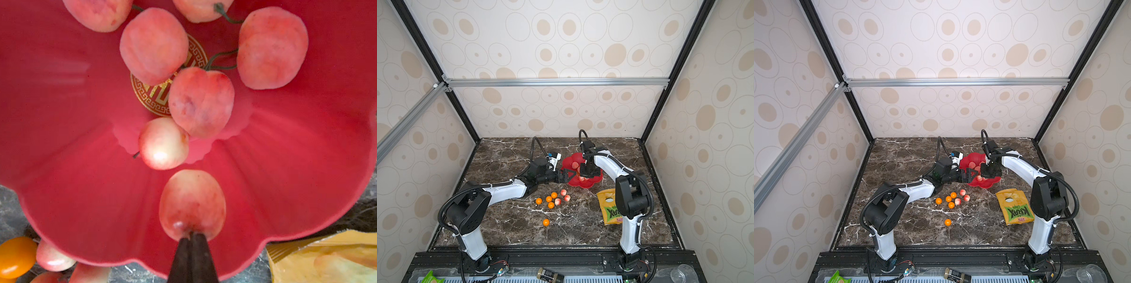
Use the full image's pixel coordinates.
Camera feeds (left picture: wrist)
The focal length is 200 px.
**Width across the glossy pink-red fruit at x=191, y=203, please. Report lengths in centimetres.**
about 3.4 centimetres

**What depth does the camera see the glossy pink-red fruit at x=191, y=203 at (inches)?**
about 3.7 inches

